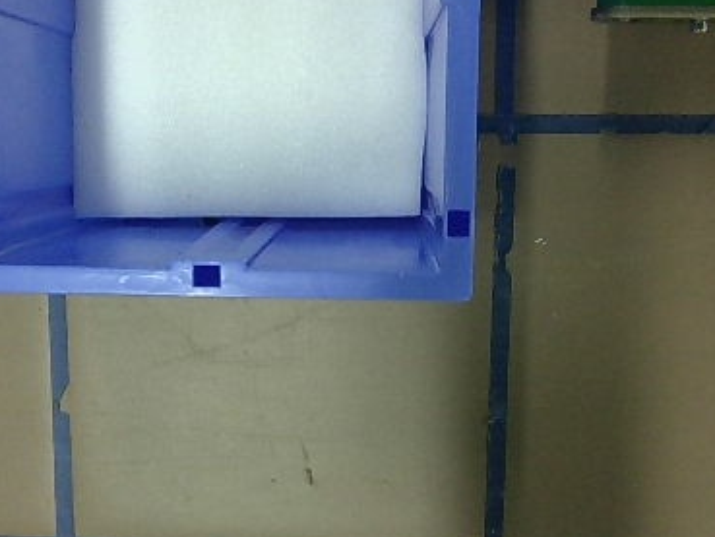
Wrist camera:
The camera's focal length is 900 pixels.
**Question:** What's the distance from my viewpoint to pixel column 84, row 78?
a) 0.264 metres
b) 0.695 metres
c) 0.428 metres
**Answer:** c

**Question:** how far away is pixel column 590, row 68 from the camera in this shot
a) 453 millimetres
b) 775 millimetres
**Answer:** a

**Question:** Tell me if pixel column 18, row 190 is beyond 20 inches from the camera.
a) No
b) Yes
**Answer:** a

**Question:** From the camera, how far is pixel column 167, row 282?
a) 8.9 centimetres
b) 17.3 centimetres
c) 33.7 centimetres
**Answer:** c

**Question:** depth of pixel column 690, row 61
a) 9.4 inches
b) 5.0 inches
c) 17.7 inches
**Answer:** c

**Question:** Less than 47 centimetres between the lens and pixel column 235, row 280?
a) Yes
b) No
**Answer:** a

